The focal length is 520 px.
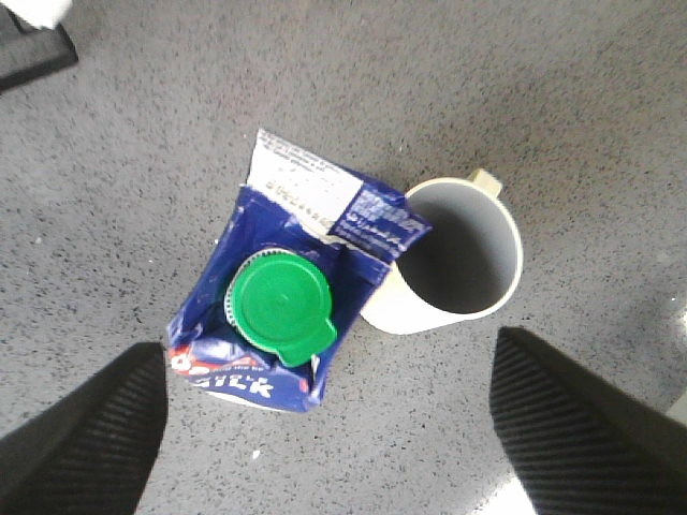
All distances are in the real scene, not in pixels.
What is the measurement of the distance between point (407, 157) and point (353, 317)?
28.1 cm

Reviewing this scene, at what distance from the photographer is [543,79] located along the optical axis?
0.488 meters

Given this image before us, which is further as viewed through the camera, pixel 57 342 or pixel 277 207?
pixel 57 342

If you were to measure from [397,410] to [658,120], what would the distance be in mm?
372

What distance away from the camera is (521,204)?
44.2 centimetres

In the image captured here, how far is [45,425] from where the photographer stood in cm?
7.5

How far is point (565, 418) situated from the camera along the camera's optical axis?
0.271 feet

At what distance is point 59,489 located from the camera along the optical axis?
0.225 ft

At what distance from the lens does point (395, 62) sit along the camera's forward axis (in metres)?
0.461

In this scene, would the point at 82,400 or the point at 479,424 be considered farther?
the point at 479,424

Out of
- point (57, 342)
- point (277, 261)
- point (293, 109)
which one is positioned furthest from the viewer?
point (293, 109)

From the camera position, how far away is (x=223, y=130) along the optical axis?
15.75 inches

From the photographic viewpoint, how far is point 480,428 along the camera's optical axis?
376mm

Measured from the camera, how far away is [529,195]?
44.6 cm

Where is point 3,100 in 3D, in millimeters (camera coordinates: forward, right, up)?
(363, -233, 91)

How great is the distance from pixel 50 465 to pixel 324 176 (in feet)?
0.416

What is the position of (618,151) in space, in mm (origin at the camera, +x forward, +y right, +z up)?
(479, 248, 74)

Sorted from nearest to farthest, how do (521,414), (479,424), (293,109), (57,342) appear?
(521,414) < (57,342) < (479,424) < (293,109)

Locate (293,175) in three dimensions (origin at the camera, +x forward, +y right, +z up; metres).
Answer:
(0.177, -0.017, 0.020)

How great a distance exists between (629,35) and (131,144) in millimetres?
481

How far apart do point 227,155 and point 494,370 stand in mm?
322

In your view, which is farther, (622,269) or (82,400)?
(622,269)

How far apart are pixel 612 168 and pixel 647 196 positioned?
0.039m
